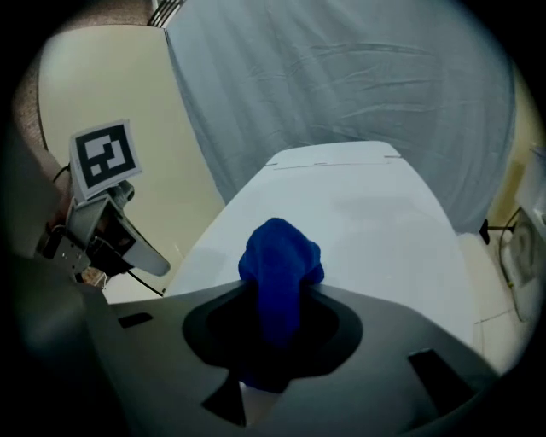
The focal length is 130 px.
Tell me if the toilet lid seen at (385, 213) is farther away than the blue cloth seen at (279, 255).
Yes
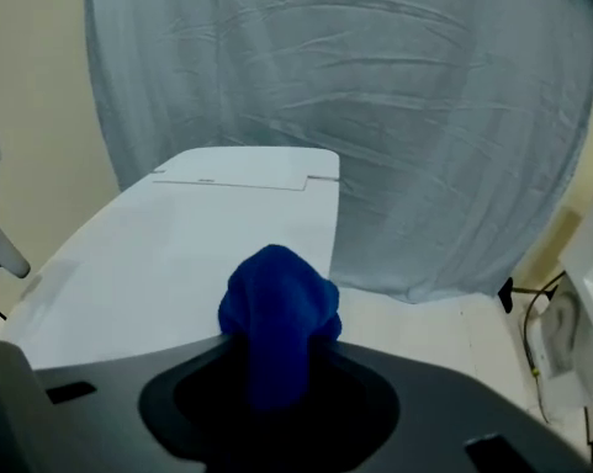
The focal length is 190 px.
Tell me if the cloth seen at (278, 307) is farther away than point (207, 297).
No
